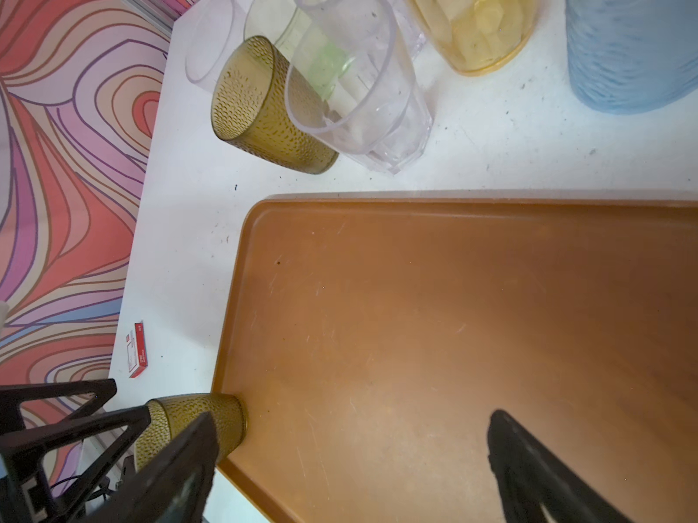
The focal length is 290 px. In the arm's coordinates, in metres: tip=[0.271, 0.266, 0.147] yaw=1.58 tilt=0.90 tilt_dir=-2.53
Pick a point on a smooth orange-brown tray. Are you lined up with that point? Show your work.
Smooth orange-brown tray: at (415, 314)
Where the gripper would land, going straight down: (454, 378)
Gap right in the image ≈ -0.025 m
Gap up in the image ≈ 0.040 m
Image right, in the arm's axes = (cos(yaw), sin(yaw)) = (cos(1.58), sin(1.58)) = (-0.009, 1.000)
Image up, in the arm's axes = (-sin(yaw), cos(yaw)) = (-1.000, -0.009)
Move = gap right × image right + gap up × image up = -0.025 × (-0.009, 1.000) + 0.040 × (-1.000, -0.009) = (-0.040, -0.025) m
Target = tip + move = (0.271, 0.266) + (-0.040, -0.025) = (0.231, 0.241) m
Length of the move = √((-0.040)² + (-0.025)²) = 0.047 m
Lined up (within 0.02 m)? 0.047 ≥ 0.02, so no
